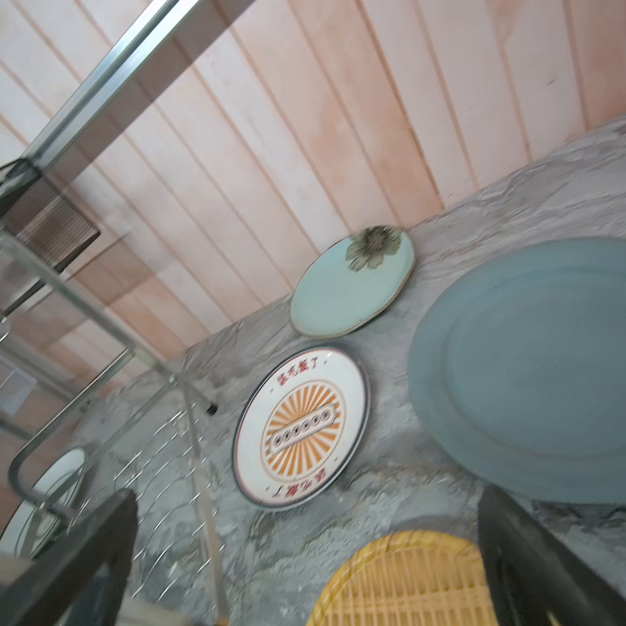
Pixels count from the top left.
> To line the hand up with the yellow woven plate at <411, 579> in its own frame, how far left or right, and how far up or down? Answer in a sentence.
It's 7.2cm to the right and 16.6cm down.
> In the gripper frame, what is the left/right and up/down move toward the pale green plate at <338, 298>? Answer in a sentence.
You'd move 5.3cm to the right and 13.2cm down.
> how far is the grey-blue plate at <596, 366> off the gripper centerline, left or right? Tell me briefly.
Estimate: 22.2cm to the right.
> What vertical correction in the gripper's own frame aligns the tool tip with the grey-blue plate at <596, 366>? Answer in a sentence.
It's 6.8cm down.
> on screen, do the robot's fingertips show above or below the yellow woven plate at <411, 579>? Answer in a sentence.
In the 2D image, the robot's fingertips are above the yellow woven plate at <411, 579>.
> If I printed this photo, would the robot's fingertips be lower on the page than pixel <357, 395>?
Yes.
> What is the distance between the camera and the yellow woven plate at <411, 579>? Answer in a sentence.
I'd say 23.0cm.
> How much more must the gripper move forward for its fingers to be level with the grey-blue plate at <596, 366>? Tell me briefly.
About 15.2cm.
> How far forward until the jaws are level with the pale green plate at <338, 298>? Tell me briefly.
Still 40.0cm.
